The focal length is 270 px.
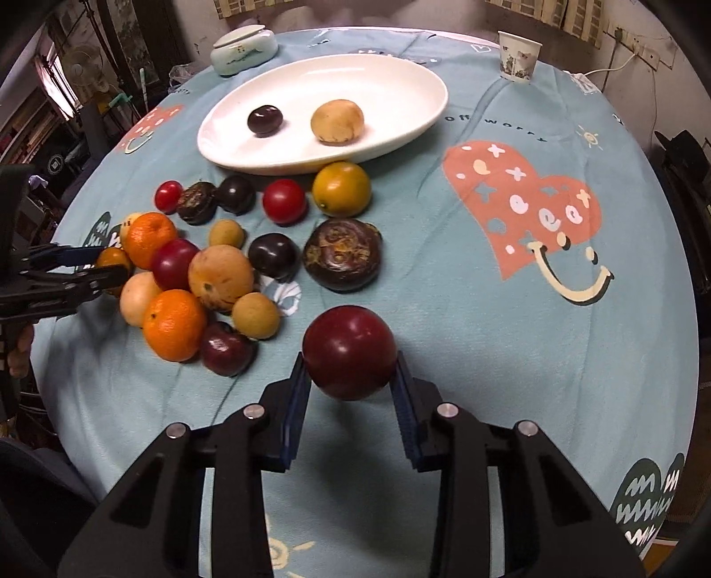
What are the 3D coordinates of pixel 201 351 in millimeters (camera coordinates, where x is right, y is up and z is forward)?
(-87, -35, 137)

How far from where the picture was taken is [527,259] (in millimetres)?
157

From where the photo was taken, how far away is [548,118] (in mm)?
219

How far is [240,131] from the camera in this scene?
0.24 metres

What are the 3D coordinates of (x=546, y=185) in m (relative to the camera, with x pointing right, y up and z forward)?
(0.166, 0.090, 0.177)

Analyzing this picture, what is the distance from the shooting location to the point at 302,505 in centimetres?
11.2

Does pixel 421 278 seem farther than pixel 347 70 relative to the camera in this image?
No

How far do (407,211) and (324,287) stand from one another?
7.7 centimetres

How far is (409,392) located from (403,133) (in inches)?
6.44

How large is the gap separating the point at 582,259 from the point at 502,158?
0.11m

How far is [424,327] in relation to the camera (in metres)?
0.15

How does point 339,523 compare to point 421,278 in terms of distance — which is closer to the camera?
point 339,523

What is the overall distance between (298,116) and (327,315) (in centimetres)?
23.6

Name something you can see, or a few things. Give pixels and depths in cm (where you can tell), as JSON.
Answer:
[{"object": "paper cup", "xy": [518, 56]}, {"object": "white oval plate", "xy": [400, 80], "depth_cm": 24.1}, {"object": "lidded ceramic jar", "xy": [243, 49]}, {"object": "blue patterned cloth", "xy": [511, 311], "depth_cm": 14.5}, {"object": "tan fruit", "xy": [337, 121], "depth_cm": 18.6}, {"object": "dark red plum", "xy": [349, 351], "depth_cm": 9.7}]

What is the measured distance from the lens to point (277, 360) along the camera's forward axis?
0.15 meters

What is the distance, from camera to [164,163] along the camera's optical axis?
25.2 centimetres

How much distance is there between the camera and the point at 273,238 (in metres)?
0.16

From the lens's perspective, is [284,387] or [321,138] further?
[321,138]
